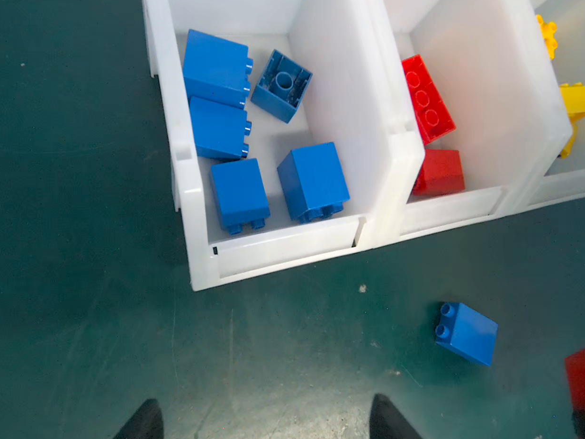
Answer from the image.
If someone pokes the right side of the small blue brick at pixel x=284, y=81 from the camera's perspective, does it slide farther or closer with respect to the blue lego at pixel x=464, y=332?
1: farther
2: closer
1
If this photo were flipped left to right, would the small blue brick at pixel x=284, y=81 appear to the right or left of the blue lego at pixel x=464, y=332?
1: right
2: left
1
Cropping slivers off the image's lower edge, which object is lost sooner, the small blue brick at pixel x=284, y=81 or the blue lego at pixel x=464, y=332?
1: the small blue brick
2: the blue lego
2
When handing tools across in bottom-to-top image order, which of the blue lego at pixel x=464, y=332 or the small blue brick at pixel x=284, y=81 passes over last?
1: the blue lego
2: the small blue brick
2
